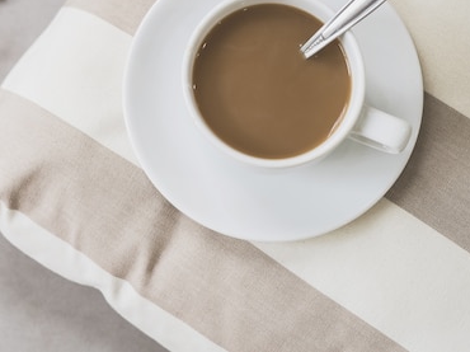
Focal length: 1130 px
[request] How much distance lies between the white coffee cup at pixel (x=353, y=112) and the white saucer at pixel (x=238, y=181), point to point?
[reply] 72 millimeters
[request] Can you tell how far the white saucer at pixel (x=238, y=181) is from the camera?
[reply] 561 millimeters
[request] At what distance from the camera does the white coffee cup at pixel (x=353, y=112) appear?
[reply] 522 millimeters
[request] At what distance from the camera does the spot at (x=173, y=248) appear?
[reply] 569 millimeters
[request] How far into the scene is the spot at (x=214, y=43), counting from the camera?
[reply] 546 millimeters
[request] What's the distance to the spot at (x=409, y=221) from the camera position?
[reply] 555 millimeters
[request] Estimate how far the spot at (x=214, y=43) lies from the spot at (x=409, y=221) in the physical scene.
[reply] 130 millimeters
